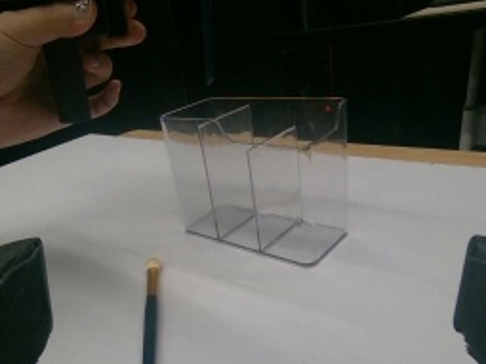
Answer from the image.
Q: What's the camera depth reading for the organizer at (256,149)? In millimetres, please. Leave out the unit.
A: 268
Q: Quick check: the organizer at (256,149) wider than 70 mm?
A: yes
